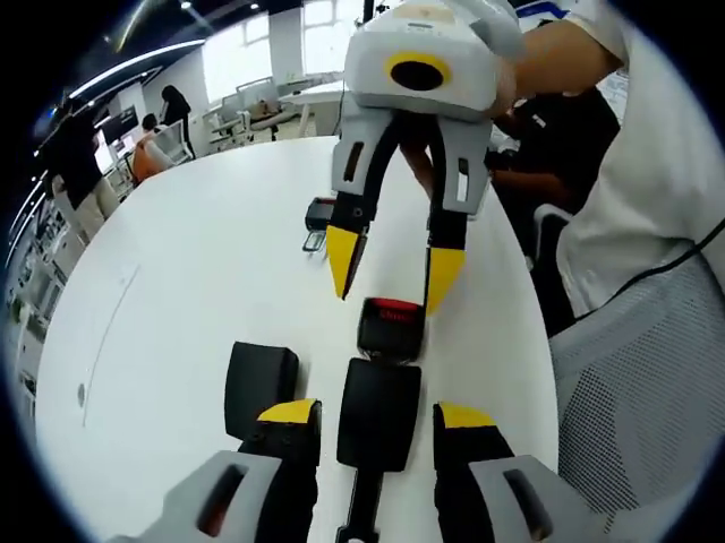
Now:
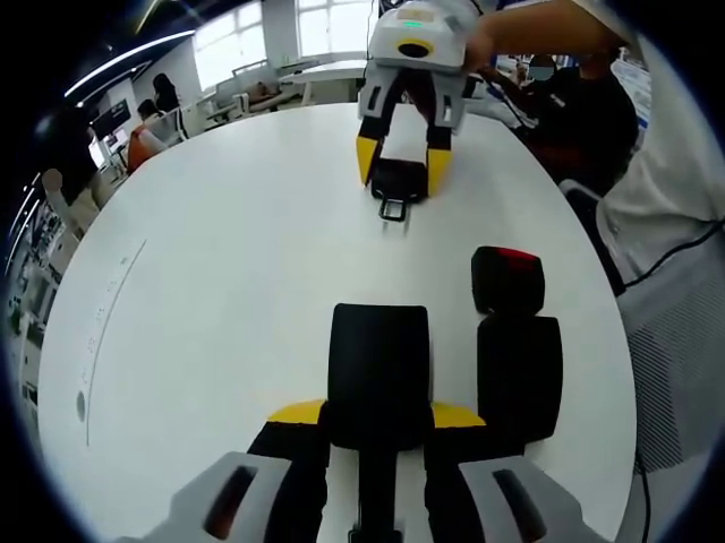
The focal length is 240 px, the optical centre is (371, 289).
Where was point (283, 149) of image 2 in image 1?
[255, 194]
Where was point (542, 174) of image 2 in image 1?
[493, 212]
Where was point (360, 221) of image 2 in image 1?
[292, 270]
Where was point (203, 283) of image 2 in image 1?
[180, 310]
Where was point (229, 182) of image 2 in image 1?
[209, 223]
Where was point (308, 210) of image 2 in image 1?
[258, 259]
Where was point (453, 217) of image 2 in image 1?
[369, 267]
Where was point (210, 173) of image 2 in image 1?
[197, 210]
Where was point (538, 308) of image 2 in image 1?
[409, 356]
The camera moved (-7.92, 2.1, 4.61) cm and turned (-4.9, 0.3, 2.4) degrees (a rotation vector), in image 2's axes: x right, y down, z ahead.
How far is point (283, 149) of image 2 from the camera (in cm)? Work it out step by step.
Same point in image 1: (255, 194)
Lens distortion: too large to triangulate
Depth by eye ≈ 29.4 cm
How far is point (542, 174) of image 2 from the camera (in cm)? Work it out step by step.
Same point in image 1: (493, 212)
Lens distortion: too large to triangulate
Depth by eye ≈ 26.6 cm
